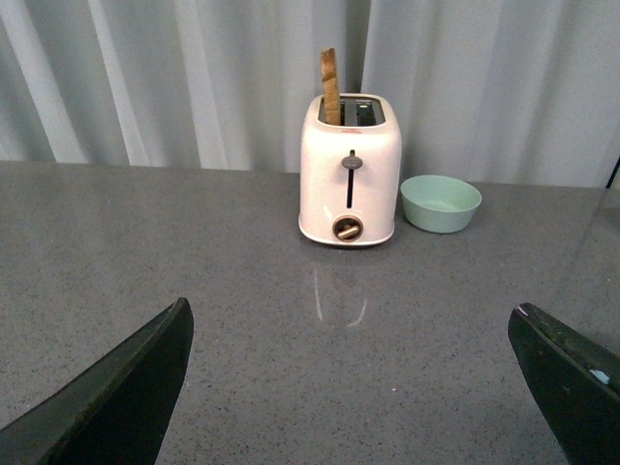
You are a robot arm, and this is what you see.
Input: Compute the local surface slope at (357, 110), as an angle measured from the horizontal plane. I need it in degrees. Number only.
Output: 3
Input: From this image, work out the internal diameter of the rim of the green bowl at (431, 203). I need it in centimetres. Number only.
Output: 12.2
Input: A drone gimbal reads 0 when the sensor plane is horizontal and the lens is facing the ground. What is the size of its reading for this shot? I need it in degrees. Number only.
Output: 58
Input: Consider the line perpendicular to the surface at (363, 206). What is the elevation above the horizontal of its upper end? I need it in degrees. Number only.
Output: 1
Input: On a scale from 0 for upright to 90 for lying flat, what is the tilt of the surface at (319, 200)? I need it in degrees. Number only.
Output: 0
